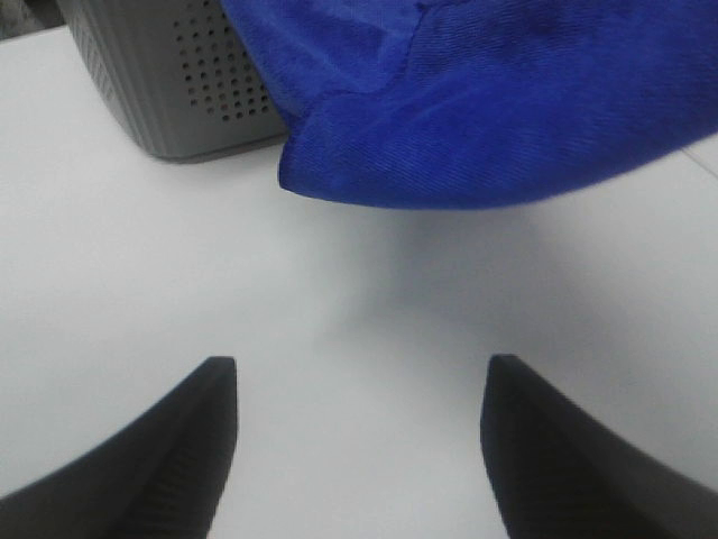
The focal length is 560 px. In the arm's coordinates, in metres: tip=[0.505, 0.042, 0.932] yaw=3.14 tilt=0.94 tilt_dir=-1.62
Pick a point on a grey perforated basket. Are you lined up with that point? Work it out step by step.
Grey perforated basket: at (173, 72)
Where the gripper would land, going straight down: (325, 525)
Error right in the image: about -0.107 m
Error up in the image: about 0.258 m
Image right, in the arm's axes = (cos(yaw), sin(yaw)) = (cos(3.14), sin(3.14)) = (-1.000, 0.002)
Image up, in the arm's axes = (-sin(yaw), cos(yaw)) = (-0.002, -1.000)
Move = error right * image right + error up * image up = -0.107 * (-1.000, 0.002) + 0.258 * (-0.002, -1.000) = (0.106, -0.258) m
Goal = tip + move = (0.505, 0.042) + (0.106, -0.258) = (0.611, -0.216) m
Length of the move = sqrt(0.106^2 + (-0.258)^2) = 0.279 m
Lined up (within 0.02 m)? 0.279 >= 0.02, so no
